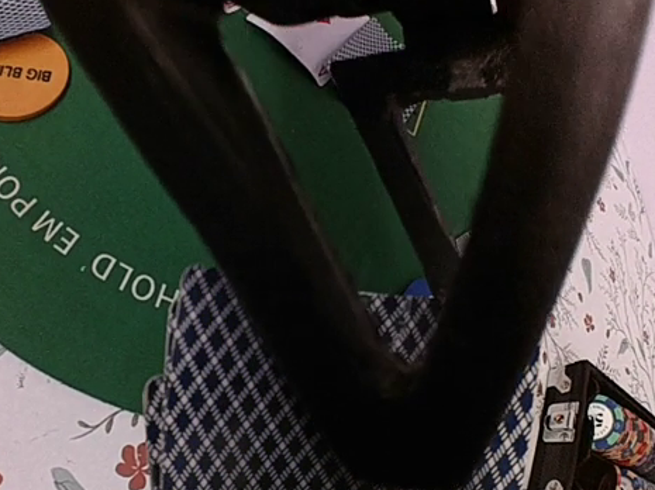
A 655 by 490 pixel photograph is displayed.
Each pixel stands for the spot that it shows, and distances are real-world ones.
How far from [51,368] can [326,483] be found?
0.140 meters

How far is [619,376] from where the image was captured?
363 millimetres

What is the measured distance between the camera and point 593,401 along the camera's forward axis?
11.55 inches

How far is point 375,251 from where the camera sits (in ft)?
0.819

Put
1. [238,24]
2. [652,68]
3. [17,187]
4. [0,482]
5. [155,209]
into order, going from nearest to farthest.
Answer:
[0,482], [17,187], [155,209], [238,24], [652,68]

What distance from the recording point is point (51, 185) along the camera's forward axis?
0.566 ft

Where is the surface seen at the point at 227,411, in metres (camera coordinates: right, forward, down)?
(-0.013, 0.060, 0.022)

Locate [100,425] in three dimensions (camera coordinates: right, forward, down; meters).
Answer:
(-0.086, 0.159, 0.068)

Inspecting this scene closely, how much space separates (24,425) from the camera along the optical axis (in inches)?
5.63

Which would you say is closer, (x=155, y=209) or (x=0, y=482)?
(x=0, y=482)

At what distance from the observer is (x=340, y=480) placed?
6.0 cm

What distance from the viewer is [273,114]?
24.2cm

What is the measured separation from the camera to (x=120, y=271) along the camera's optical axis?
7.05 inches

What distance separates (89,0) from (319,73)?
0.234 metres

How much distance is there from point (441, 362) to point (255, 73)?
0.227m

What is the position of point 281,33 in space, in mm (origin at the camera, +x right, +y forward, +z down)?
(-26, 257, -122)

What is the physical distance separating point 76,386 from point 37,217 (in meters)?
0.068

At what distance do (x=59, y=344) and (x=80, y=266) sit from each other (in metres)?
0.032

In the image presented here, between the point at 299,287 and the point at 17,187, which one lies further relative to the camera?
the point at 17,187

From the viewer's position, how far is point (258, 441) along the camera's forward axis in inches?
2.35

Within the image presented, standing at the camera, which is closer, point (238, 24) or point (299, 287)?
point (299, 287)

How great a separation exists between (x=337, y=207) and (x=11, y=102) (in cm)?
16.4

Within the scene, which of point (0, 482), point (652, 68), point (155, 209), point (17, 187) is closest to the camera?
point (0, 482)
